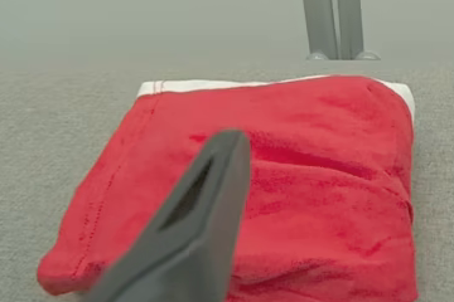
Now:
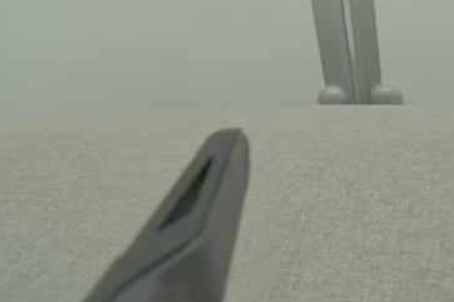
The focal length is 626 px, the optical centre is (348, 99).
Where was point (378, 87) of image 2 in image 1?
[361, 53]
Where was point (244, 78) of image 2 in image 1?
[232, 44]
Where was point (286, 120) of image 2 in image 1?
[277, 68]
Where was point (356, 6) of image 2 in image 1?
out of view
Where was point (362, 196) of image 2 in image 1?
hidden
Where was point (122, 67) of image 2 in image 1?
[115, 31]
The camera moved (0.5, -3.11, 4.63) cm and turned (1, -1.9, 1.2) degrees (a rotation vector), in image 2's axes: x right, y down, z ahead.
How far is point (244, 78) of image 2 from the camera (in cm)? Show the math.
Match in image 1: (232, 44)
Lens distortion: small
With the camera's turn undone = (232, 44) rotated by (-1, 1.9, -1.2) degrees = (252, 57)
Parallax in y = 57 − 78 = -21 px
Pixels from centre = 57 − 99 = -42 px
Depth = (focal length × move down − pixels from centre × move ahead) ÷ parallax = (626 × (-3.11) − (-42) × 4.63) ÷ (-21) = (-1946.86 − (-194.46)) ÷ (-21) = -1752.4 ÷ (-21) = 83.4 cm
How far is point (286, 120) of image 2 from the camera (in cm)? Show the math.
Match in image 1: (277, 68)
Lens distortion: small
With the camera's turn undone = (277, 68) rotated by (-1, 1.9, -1.2) degrees = (297, 80)
Parallax in y = 80 − 120 = -40 px
Pixels from centre = 80 − 99 = -19 px
Depth = (focal length × move down − pixels from centre × move ahead) ÷ parallax = (626 × (-3.11) − (-19) × 4.63) ÷ (-40) = (-1946.86 − (-87.97)) ÷ (-40) = -1858.89 ÷ (-40) = 46.5 cm
